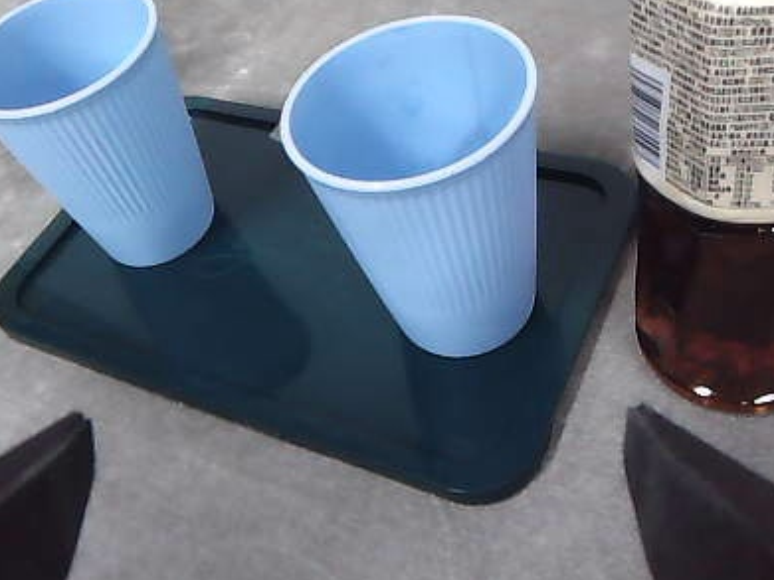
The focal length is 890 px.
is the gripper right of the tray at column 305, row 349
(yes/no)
yes
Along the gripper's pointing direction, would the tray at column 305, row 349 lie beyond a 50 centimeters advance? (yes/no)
no
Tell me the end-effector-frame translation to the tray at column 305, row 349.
left by 2.1 centimeters, down by 10.2 centimeters and forward by 20.7 centimeters
